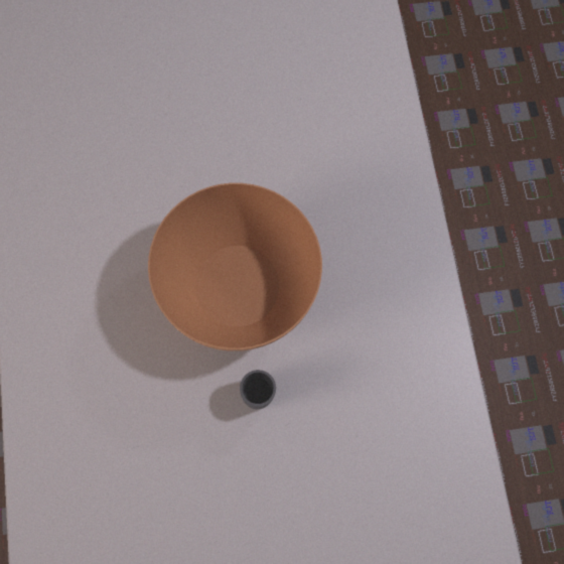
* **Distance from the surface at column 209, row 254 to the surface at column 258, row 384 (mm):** 160mm
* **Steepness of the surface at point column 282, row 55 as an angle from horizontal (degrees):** 0 degrees
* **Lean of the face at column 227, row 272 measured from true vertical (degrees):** 90 degrees
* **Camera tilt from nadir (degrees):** 15 degrees
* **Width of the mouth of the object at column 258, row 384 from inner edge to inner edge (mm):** 33mm
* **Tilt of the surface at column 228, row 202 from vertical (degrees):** 19 degrees
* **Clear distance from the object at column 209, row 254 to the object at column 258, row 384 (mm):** 23mm
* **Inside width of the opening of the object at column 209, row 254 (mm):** 174mm
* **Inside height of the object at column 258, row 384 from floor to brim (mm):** 44mm
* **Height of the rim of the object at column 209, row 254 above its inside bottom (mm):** 89mm
